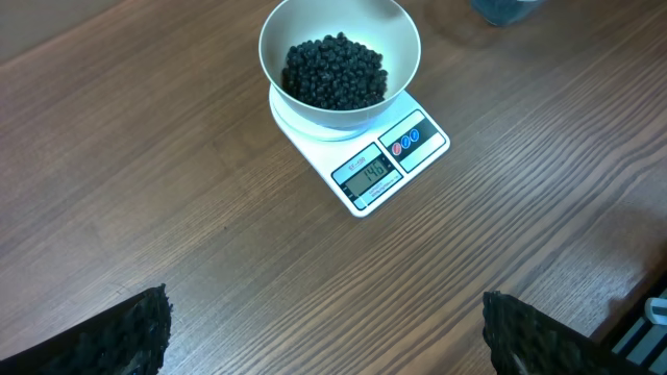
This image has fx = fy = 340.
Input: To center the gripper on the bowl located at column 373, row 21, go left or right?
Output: right
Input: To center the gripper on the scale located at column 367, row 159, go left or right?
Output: right
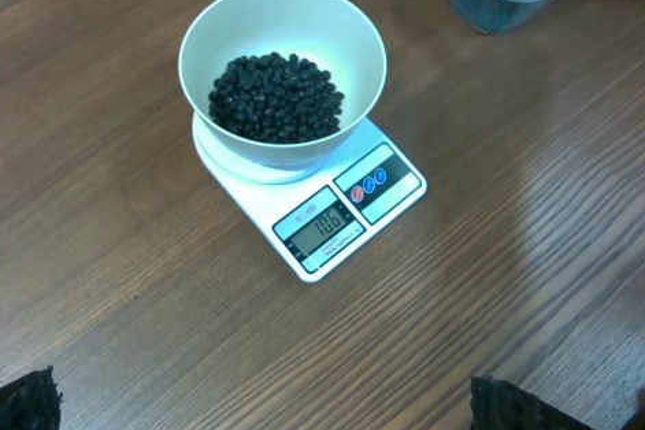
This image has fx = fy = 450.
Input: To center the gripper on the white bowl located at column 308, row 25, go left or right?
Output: right
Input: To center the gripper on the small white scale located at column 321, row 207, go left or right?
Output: right
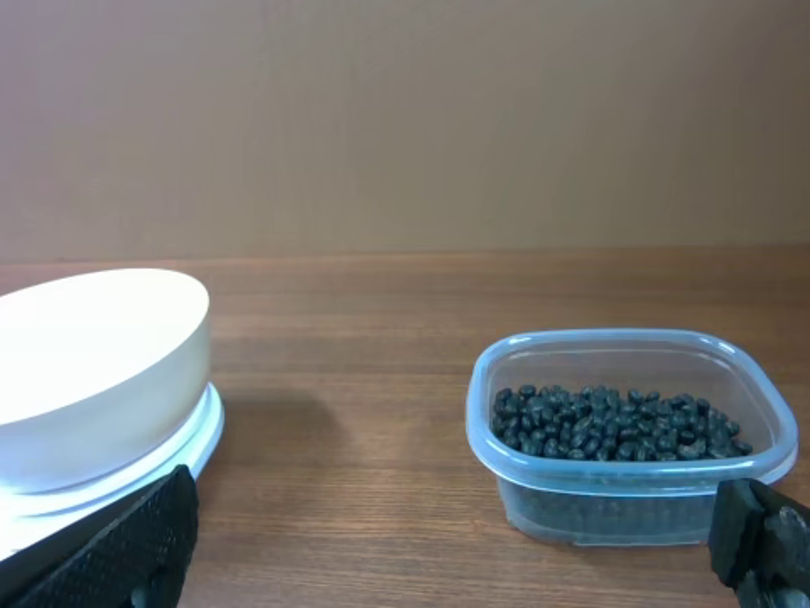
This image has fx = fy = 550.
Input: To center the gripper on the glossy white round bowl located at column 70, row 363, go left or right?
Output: left
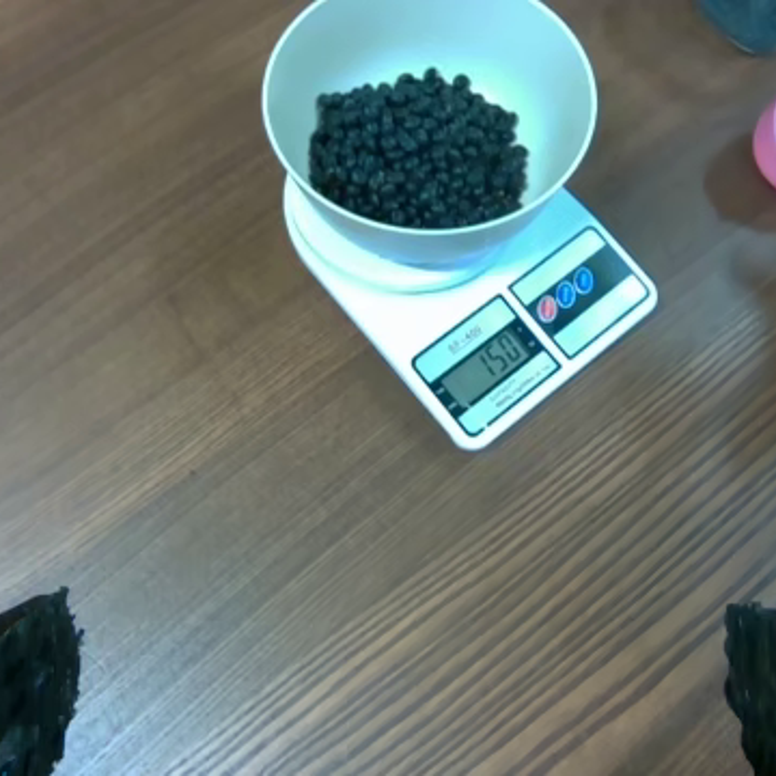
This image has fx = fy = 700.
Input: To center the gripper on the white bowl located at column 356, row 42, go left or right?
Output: left
